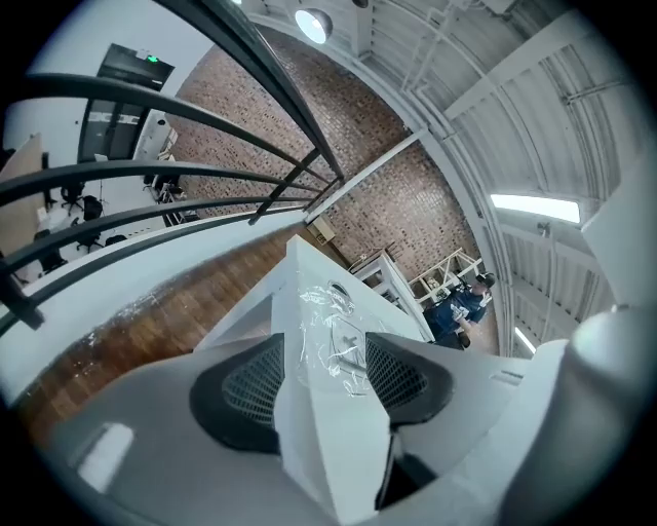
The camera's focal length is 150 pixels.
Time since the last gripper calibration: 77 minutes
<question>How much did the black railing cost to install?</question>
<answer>I can't tell from the photo.</answer>
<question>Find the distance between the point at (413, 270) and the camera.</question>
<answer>Around 2.75 m.</answer>
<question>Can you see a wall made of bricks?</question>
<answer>Yes, there is a brick wall in view.</answer>
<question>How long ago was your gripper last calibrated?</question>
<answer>77 minutes ago</answer>
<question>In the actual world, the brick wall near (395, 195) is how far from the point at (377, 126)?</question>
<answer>Straight line: 1.18 m.</answer>
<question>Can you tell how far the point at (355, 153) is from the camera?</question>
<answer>It's about 2.21 m away.</answer>
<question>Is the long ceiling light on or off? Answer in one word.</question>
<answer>On</answer>
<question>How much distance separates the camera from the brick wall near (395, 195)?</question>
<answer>The camera is 2.36 m from the brick wall near (395, 195).</answer>
